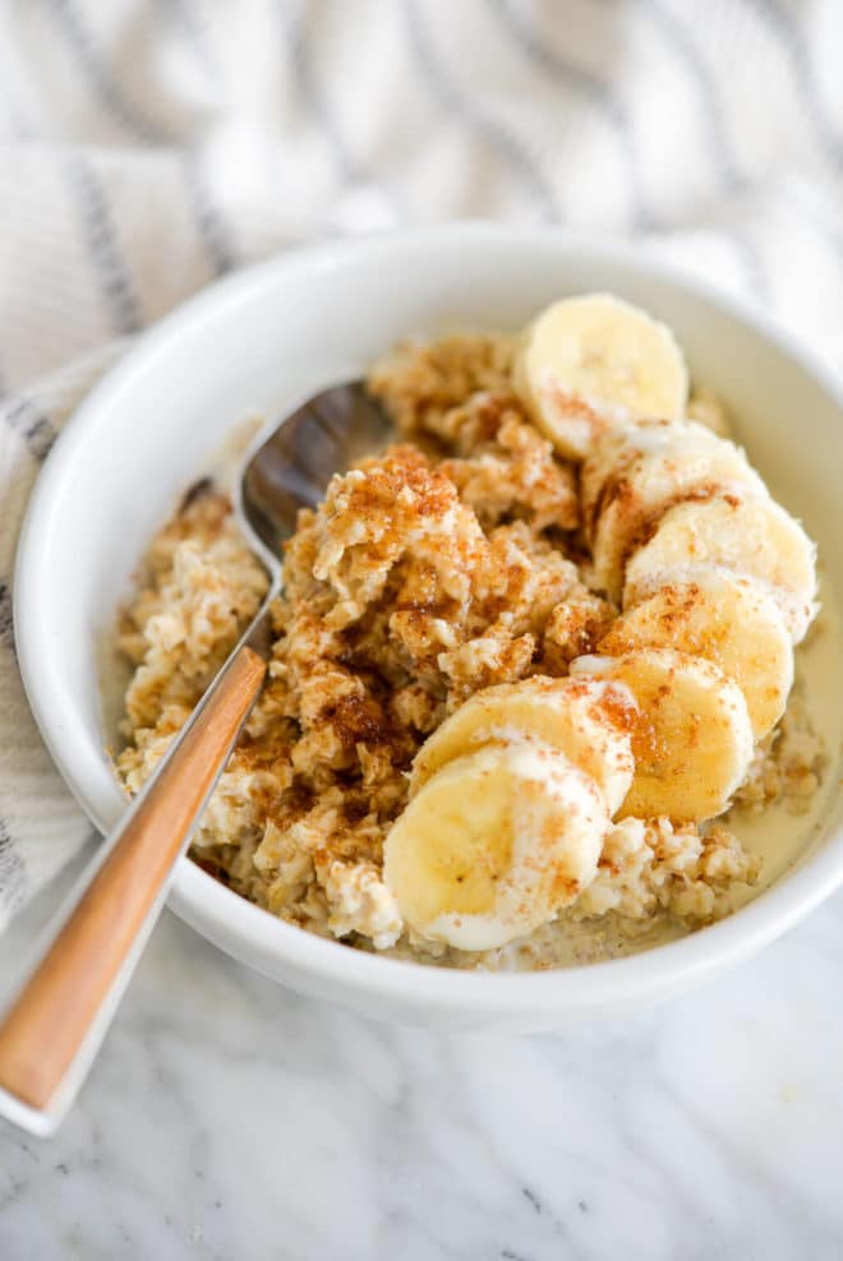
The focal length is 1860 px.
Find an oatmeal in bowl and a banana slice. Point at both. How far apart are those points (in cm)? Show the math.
Oatmeal in bowl: pixel (505, 661), depth ≈ 29.5 cm
Banana slice: pixel (548, 721), depth ≈ 27.7 cm
Difference across the image ≈ 1.0 cm
Depth difference = 29.5 - 27.7 = 1.8 cm
Distance = √(difference across the image² + depth difference²) = √(1.0² + 1.8²) = 2.1 cm
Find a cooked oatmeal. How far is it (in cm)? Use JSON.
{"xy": [404, 663], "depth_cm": 30.8}
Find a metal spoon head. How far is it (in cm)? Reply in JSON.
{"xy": [307, 458], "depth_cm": 35.3}
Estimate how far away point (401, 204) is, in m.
0.43
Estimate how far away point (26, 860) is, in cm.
29.8
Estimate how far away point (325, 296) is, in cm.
36.9
